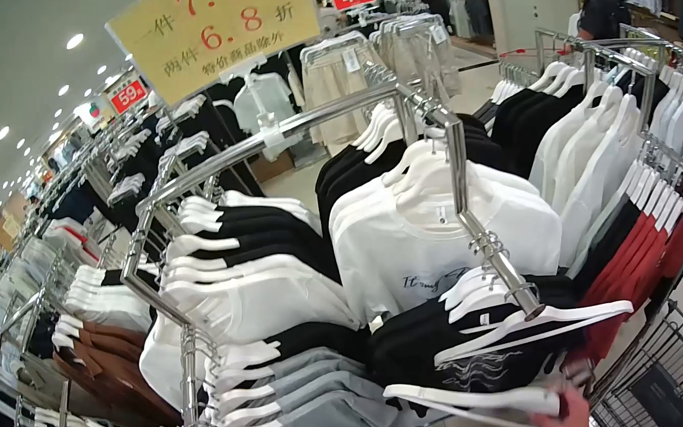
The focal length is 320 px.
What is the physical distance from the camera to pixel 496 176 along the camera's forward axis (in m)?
0.555

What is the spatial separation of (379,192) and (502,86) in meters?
0.858

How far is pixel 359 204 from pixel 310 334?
13.14 inches

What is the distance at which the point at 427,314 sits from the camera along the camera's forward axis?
0.574 meters

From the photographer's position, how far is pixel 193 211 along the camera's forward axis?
69.3 centimetres

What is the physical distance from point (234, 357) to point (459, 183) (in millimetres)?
530

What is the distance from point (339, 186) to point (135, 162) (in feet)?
5.921

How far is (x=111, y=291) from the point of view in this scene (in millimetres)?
748

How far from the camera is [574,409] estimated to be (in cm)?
29.3

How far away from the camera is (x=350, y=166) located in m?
0.749

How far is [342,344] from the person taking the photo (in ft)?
2.510

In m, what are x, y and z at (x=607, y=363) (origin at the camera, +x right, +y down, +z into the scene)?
(1.323, 0.703, 1.012)

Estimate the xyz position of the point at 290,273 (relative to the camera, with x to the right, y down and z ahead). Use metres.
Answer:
(-0.103, 0.120, 0.623)

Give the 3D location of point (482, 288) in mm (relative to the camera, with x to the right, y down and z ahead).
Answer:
(241, 124, 490)

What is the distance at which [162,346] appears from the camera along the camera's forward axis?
53.9cm

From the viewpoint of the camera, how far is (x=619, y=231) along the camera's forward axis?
1.964 feet

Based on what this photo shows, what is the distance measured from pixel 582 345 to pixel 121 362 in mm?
1367
